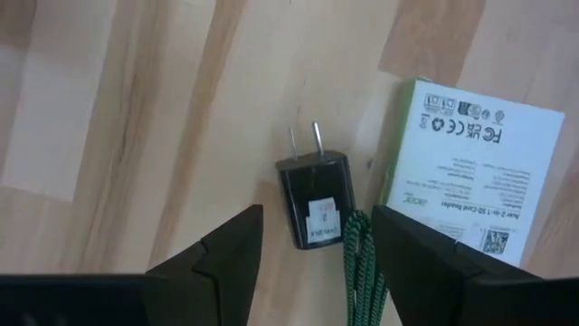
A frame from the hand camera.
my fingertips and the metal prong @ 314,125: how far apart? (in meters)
About 0.06 meters from the metal prong @ 314,125.
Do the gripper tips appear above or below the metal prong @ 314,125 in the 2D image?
In the 2D image, the gripper tips are below the metal prong @ 314,125.
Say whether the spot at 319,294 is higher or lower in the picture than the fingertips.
In the picture, the spot at 319,294 appears lower than the fingertips.
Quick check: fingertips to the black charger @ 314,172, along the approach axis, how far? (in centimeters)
Estimated 2 centimeters.
